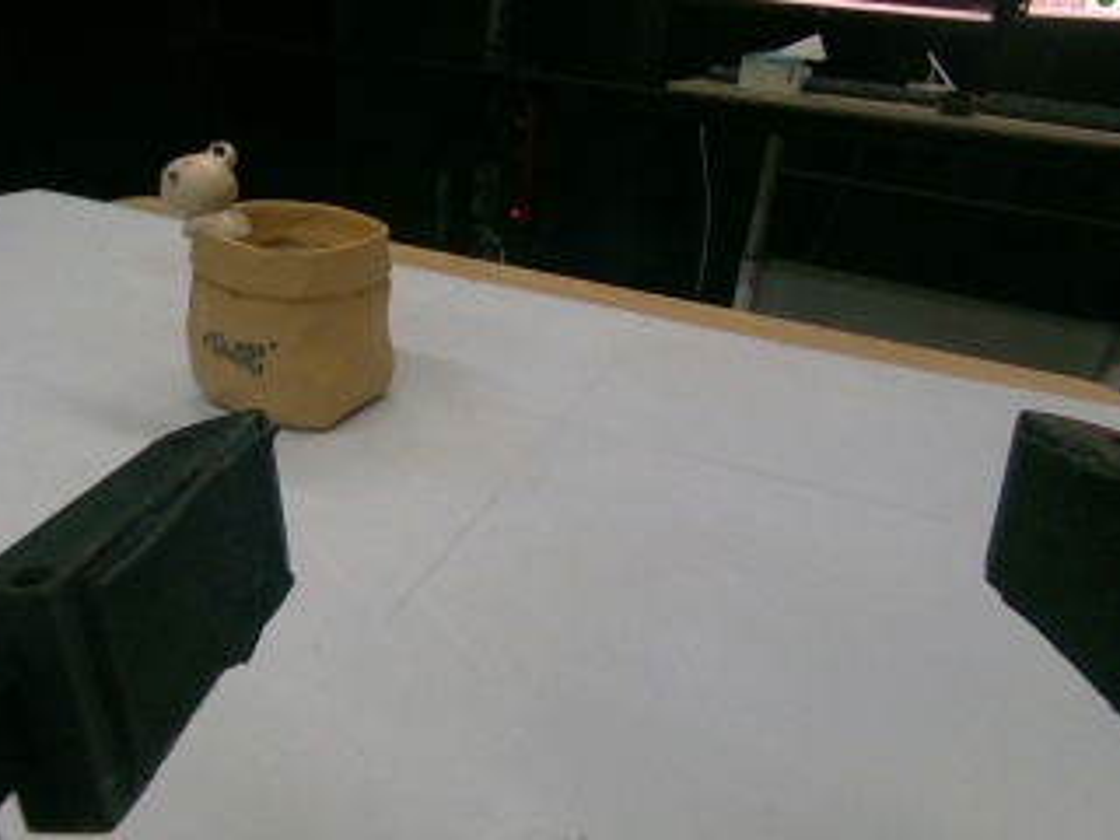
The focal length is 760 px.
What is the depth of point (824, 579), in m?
0.26
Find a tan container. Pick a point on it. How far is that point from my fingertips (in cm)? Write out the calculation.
Where the fingertips would meet: at (632, 464), depth ~ 11.2 cm
Tan container: at (288, 302), depth ~ 28.6 cm
Forward = object depth - fingertip depth = 28.6 - 11.2 = 17.4 cm
Right of the fingertips ~ -11.6 cm
Down from the fingertips ~ -5.1 cm
Straight-line distance = sqrt(forward**2 + right**2 + down**2) = sqrt(17.4**2 + (-11.6)**2 + (-5.1)**2) = 21.5 cm
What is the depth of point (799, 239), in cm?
174.0
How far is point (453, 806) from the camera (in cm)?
17.3
